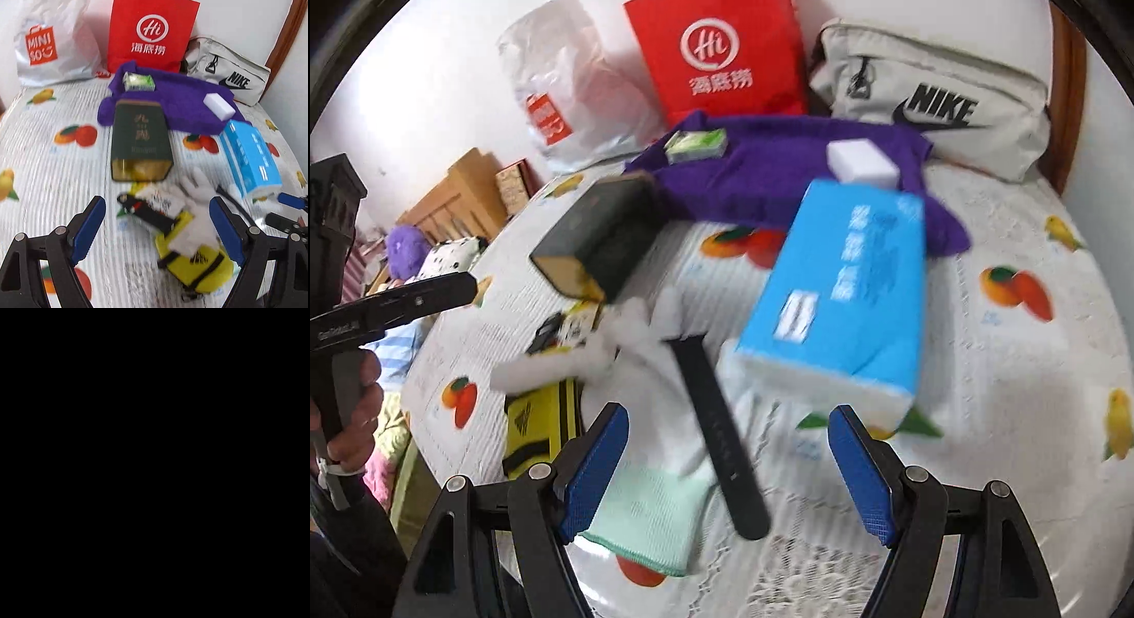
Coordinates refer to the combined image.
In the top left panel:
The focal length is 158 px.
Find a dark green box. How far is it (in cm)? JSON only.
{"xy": [140, 139], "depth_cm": 20.2}
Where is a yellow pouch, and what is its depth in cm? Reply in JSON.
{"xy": [193, 263], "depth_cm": 14.8}
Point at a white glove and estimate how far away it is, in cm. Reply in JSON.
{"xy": [194, 209], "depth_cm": 19.5}
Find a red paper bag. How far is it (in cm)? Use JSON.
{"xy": [152, 30], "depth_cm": 32.2}
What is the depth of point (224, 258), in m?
0.153
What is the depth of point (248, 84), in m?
0.443
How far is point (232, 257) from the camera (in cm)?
6.7
